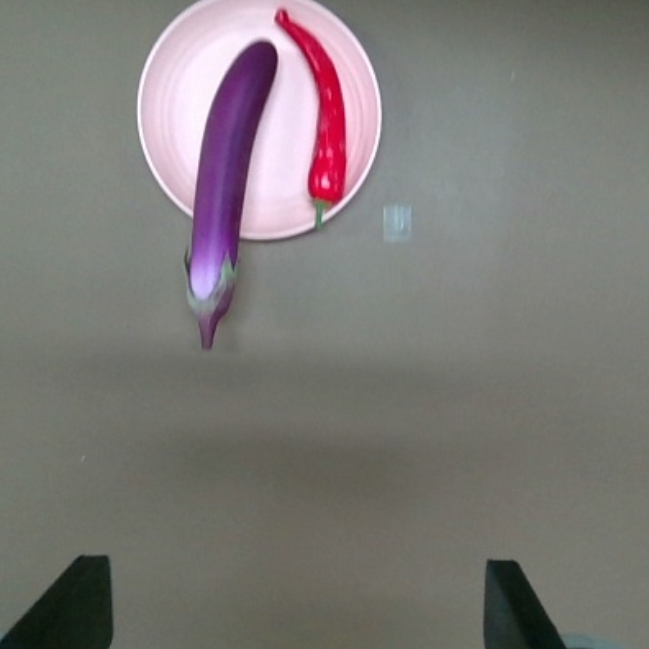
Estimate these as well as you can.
[request] how far till the fingertips are even with the eggplant at [243, 94]
[A] 35.1 cm
[B] 67.9 cm
[C] 9.4 cm
[D] 18.2 cm
[reply] [A]
[request] Looking at the gripper, is the eggplant at [243, 94] off to its left or its right?
[A] right
[B] left
[reply] [B]
[request] How far in front of the end effector tip, along its axis, is the curved red chili at [326, 181]?
[A] 22.0 cm
[B] 36.8 cm
[reply] [B]
